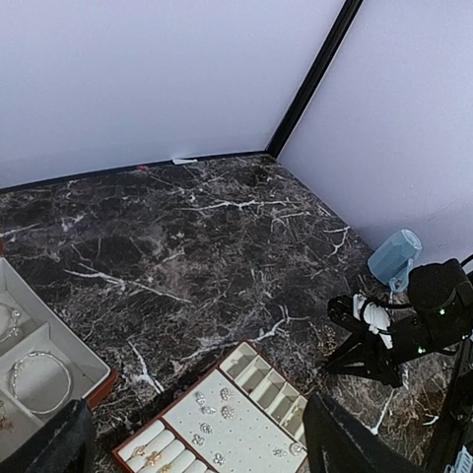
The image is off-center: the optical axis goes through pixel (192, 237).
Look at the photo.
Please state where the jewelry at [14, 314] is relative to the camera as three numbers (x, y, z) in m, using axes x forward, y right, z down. (0.321, -0.190, 0.082)
